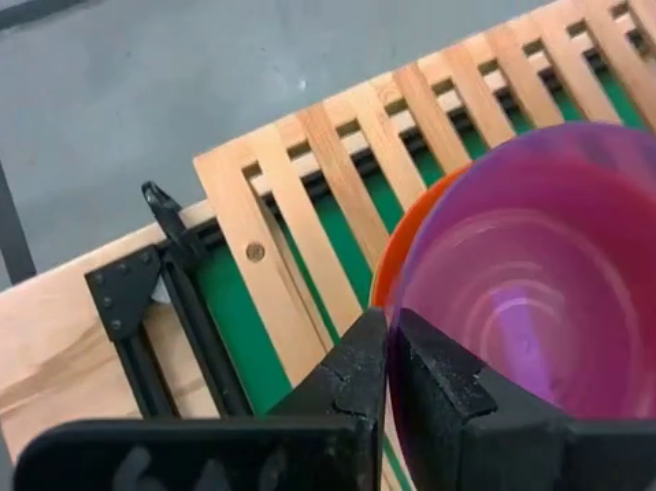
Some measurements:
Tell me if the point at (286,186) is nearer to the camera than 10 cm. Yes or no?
no
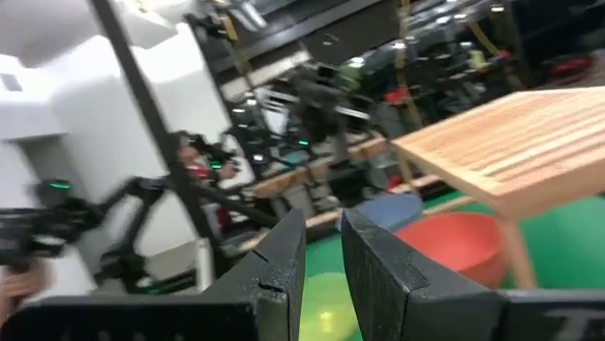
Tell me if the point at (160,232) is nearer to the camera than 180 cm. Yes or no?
no
